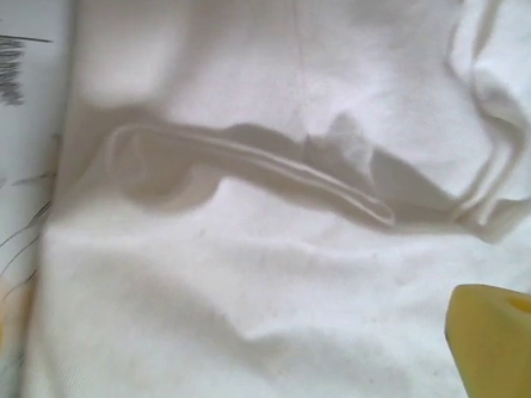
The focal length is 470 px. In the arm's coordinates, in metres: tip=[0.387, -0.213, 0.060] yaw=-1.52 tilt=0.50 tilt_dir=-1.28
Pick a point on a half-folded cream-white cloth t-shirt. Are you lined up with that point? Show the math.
Half-folded cream-white cloth t-shirt: at (306, 92)
Going straight down, the gripper lands at: (151, 219)
Offset right in the picture ≈ 0.052 m
Offset up in the picture ≈ 0.029 m
Picture right, in the arm's axes = (cos(yaw), sin(yaw)) = (cos(-1.52), sin(-1.52)) = (0.051, -0.999)
Picture up, in the arm's axes = (-sin(yaw), cos(yaw)) = (0.999, 0.051)
Move = offset right × picture right + offset up × picture up = 0.052 × (0.051, -0.999) + 0.029 × (0.999, 0.051) = (0.032, -0.050) m
Target = tip + move = (0.387, -0.213) + (0.032, -0.050) = (0.419, -0.263) m
Distance to move = √(0.032² + (-0.050)²) = 0.059 m
Lined up (within 0.02 m)? 0.059 ≥ 0.02, so no
